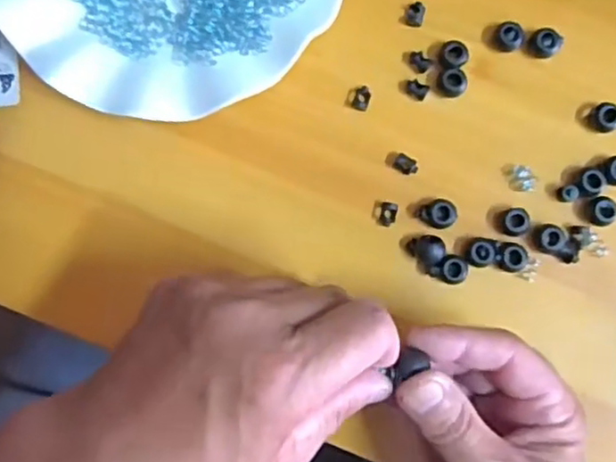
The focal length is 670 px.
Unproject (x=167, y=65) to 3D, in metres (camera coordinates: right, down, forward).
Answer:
(-0.075, -0.088, 0.359)

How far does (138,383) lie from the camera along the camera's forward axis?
23.3cm

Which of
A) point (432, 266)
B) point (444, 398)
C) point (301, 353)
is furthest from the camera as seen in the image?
point (432, 266)

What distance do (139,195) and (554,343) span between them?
235 mm

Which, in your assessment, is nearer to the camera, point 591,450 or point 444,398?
point 444,398

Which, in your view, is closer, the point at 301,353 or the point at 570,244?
the point at 301,353

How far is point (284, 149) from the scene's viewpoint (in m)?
0.36

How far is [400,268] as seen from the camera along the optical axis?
35.3 cm

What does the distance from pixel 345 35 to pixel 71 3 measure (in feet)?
0.48

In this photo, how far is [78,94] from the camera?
347mm

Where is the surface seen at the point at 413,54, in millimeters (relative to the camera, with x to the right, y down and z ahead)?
(57, -95, 360)

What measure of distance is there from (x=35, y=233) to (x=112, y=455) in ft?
0.58

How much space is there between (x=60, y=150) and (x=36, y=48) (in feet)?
0.18

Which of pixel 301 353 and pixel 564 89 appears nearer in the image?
pixel 301 353

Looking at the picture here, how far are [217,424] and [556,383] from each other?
0.15m

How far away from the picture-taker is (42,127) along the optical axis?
1.218 ft

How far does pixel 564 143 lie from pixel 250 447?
23.7cm

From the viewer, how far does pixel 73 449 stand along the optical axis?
0.23 metres

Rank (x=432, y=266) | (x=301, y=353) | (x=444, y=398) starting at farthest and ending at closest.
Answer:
1. (x=432, y=266)
2. (x=444, y=398)
3. (x=301, y=353)

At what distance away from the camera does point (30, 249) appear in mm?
367

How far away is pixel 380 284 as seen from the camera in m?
0.35

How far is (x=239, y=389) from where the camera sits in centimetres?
21.9

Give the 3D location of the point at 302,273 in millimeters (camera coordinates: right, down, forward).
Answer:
(-3, 22, 355)
